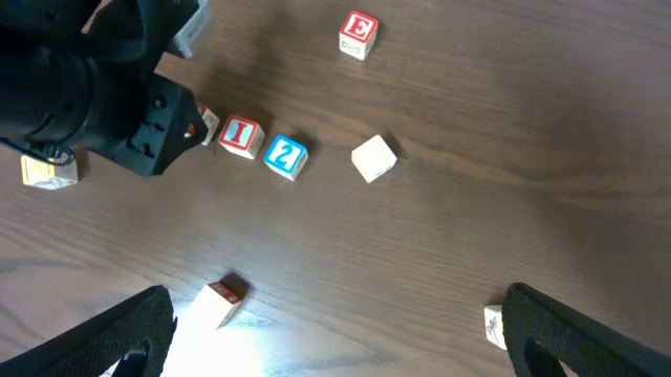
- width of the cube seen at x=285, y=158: 1.4 inches
